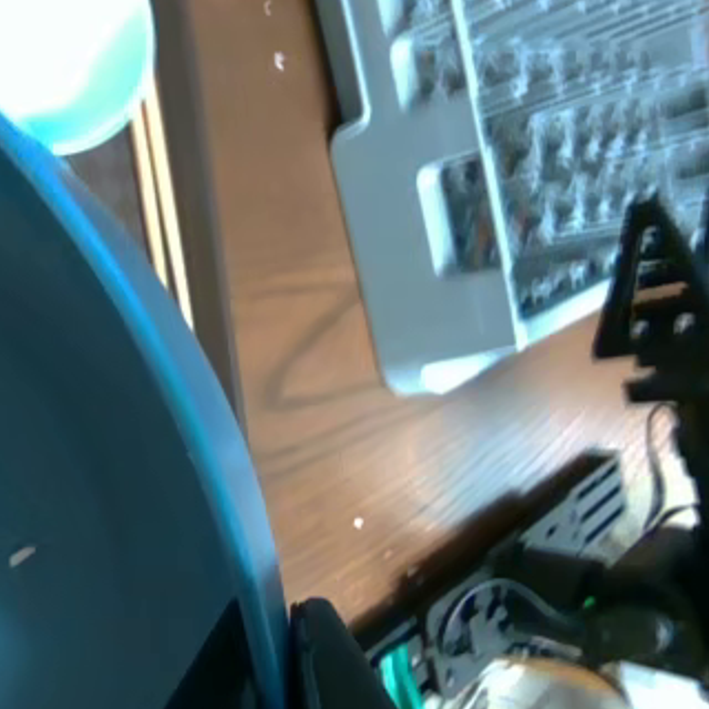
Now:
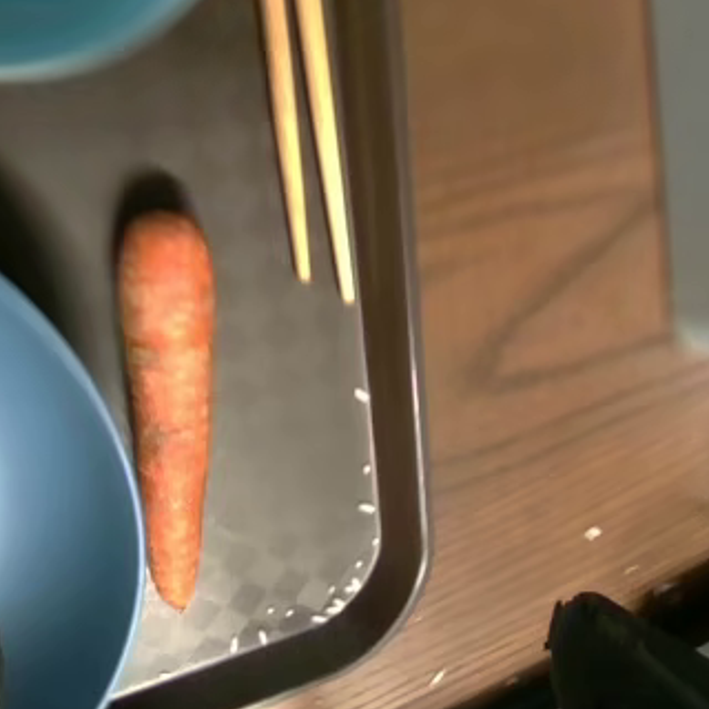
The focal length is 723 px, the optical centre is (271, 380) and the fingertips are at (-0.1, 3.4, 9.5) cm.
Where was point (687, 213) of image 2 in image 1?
[375, 295]
